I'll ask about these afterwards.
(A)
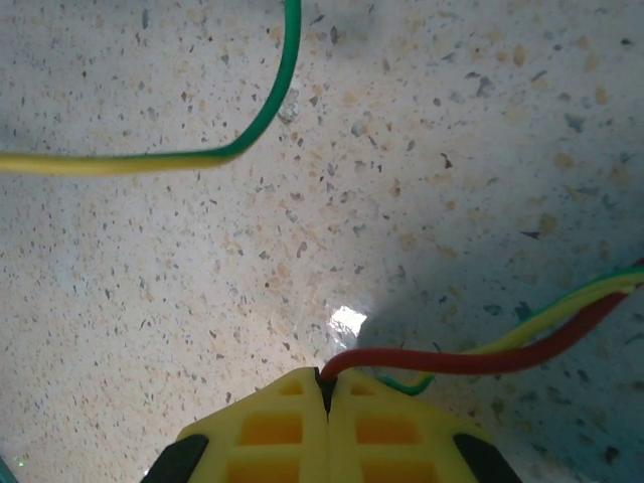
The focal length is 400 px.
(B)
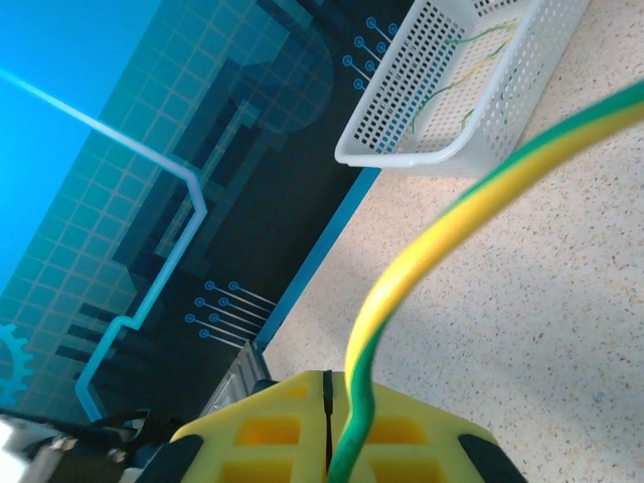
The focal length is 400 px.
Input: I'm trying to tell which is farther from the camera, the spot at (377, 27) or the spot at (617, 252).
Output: the spot at (377, 27)
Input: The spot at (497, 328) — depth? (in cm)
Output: 37.4 cm
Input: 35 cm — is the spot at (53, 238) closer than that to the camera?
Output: no
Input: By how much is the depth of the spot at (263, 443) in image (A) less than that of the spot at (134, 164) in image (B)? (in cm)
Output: 53.9 cm
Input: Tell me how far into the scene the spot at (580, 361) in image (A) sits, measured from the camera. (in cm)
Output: 7.3 cm
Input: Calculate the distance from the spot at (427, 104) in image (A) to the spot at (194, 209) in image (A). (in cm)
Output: 7.8 cm
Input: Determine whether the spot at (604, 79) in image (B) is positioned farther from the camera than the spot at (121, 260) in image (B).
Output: no
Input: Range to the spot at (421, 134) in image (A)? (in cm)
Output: 8.3 cm
